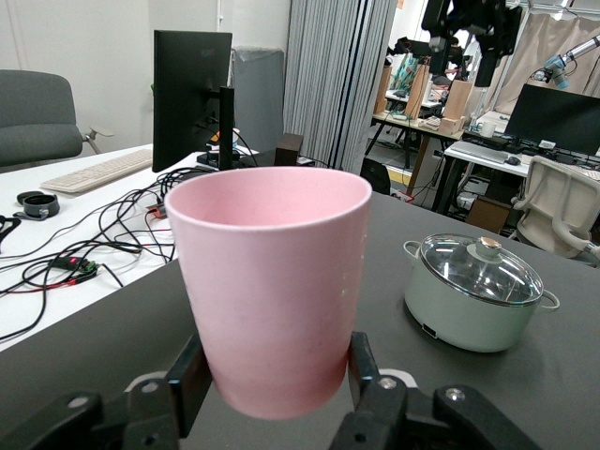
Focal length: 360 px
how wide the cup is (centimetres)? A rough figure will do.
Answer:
Approx. 6 centimetres
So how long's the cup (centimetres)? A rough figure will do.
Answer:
Approx. 10 centimetres
